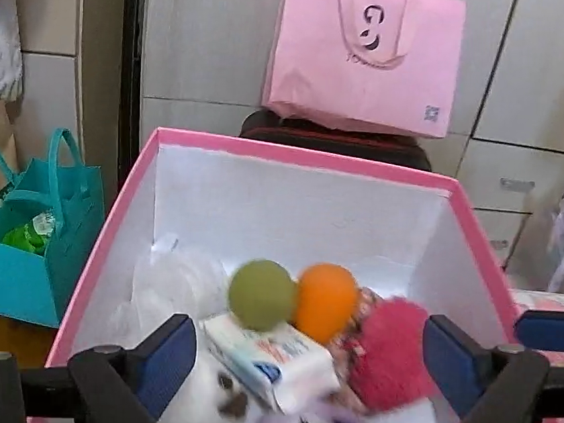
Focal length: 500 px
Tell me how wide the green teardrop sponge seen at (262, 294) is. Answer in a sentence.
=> From the image, the width of the green teardrop sponge seen at (262, 294) is estimated at 3.9 centimetres.
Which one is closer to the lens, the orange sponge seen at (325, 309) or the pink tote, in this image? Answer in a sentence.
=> Comparing the orange sponge seen at (325, 309) with the pink tote, the nearer to the camera is the orange sponge.
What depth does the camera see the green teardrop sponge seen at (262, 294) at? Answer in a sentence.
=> The depth of the green teardrop sponge seen at (262, 294) is 27.8 centimetres.
